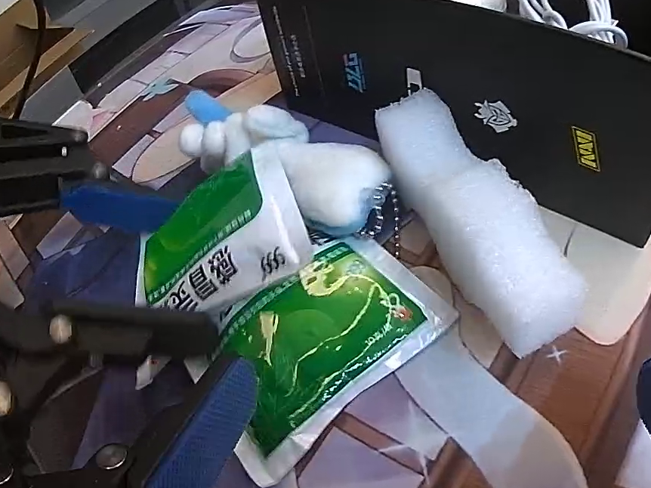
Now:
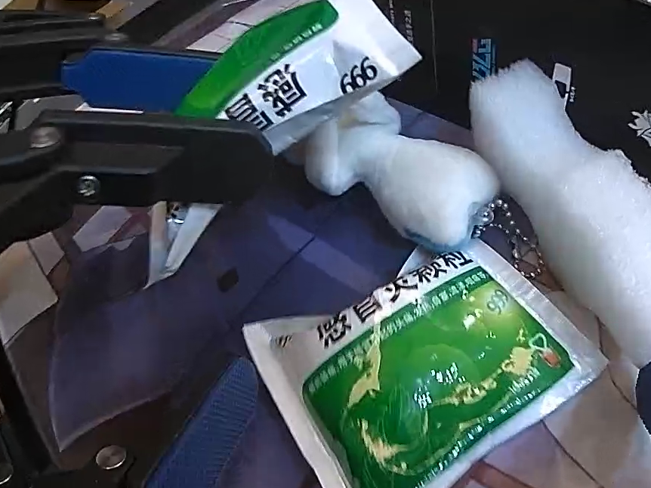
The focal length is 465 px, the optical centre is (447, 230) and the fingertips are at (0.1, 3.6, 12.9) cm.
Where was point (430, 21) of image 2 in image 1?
[310, 44]
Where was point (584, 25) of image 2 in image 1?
[438, 35]
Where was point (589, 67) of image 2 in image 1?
[444, 71]
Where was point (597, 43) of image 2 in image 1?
[450, 50]
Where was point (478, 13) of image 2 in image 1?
[349, 33]
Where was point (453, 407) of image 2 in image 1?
[318, 362]
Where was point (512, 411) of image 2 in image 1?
[368, 364]
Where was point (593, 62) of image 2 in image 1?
[448, 66]
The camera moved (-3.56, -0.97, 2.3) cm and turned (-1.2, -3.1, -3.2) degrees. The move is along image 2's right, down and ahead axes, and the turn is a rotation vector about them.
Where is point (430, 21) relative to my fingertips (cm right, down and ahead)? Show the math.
Match in image 1: (310, 44)
Lens distortion: too large to triangulate
Depth by eye ~ 15.0 cm
Right of the camera ~ -0.6 cm
Down from the camera ~ -7.3 cm
Offset = (right, down, depth) - fingertips = (-0.6, -7.3, 15.0) - (0.1, 3.6, 12.9) = (-0.7, -10.9, 2.1) cm
Between the fingers? no
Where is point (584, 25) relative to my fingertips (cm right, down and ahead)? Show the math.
Match in image 1: (438, 35)
Lens distortion: too large to triangulate
Depth by eye ~ 11.9 cm
Right of the camera ~ 3.9 cm
Down from the camera ~ -5.8 cm
Offset = (right, down, depth) - fingertips = (3.9, -5.8, 11.9) - (0.1, 3.6, 12.9) = (3.8, -9.4, -1.0) cm
Between the fingers? no
